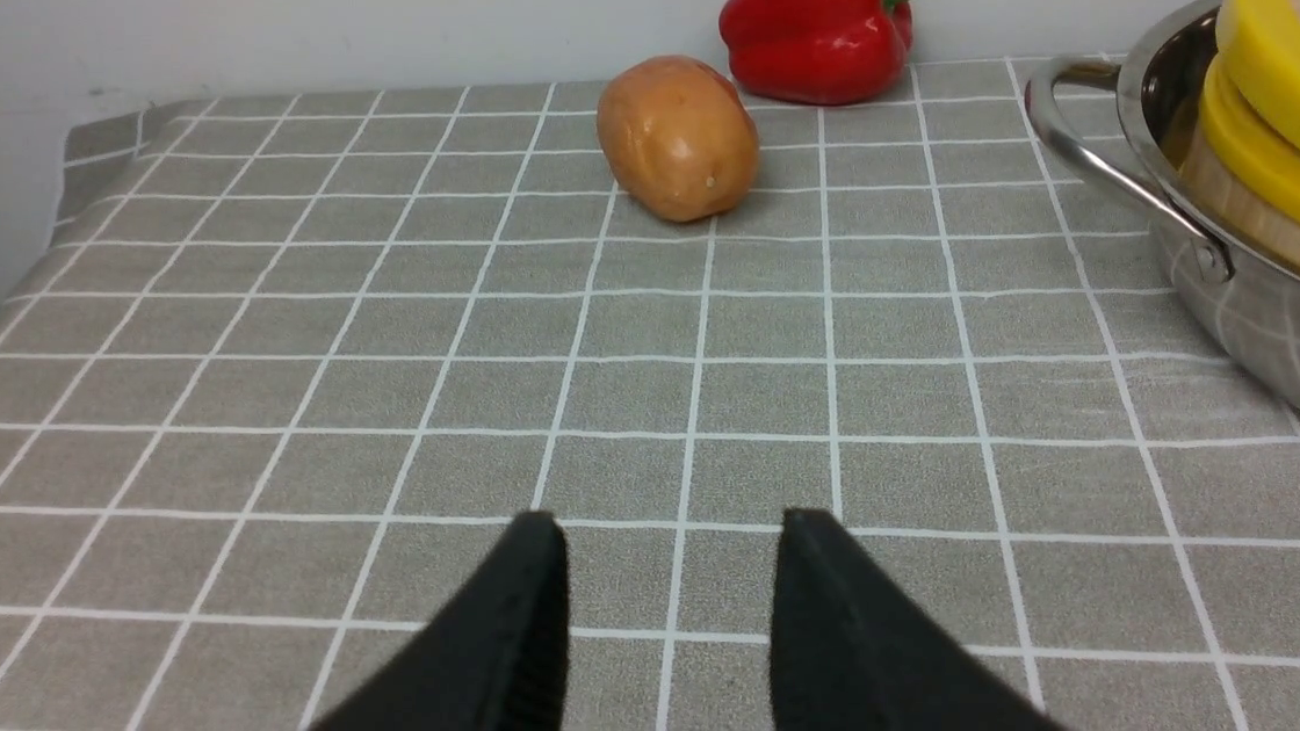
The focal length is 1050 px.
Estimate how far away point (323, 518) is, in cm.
32.6
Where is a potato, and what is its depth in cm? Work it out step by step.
Pixel: (679, 138)
Endpoints: (613, 172), (744, 107)
Size in the image = √((744 − 613)² + (172 − 107)²) = 146 px
Real size ≈ 6.0 cm
Depth = focal length × real size / size in the image = 1050 × 6.0 / 146 = 43.2 cm
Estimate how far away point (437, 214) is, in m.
0.463
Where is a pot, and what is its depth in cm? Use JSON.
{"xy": [1235, 324], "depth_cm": 32.4}
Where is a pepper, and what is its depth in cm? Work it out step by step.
Pixel: (817, 17)
Endpoints: (728, 54), (908, 1)
Size in the image = √((908 − 728)² + (54 − 1)²) = 188 px
Real size ≈ 8.8 cm
Depth = focal length × real size / size in the image = 1050 × 8.8 / 188 = 49.1 cm
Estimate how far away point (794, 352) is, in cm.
37.0
